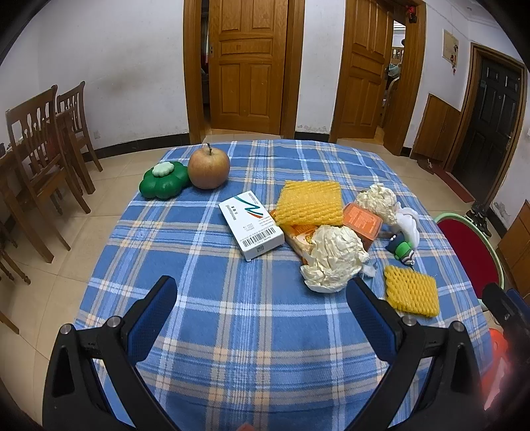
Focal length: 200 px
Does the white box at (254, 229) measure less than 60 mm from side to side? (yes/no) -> yes
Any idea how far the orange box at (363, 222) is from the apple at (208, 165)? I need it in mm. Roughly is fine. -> 223 mm
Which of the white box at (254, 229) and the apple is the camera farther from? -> the apple
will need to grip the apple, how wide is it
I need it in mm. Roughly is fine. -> 68 mm
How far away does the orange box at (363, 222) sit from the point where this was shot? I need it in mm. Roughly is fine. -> 212 mm
